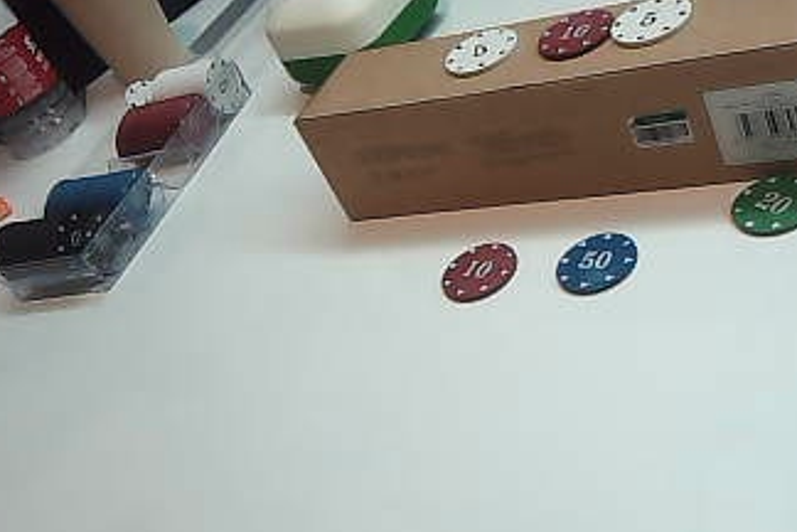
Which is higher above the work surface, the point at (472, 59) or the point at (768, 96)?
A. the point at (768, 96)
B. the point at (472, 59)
B. the point at (472, 59)
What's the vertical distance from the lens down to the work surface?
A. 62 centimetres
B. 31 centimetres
B. 31 centimetres
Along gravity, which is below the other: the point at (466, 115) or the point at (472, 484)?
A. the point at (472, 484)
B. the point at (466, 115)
A. the point at (472, 484)
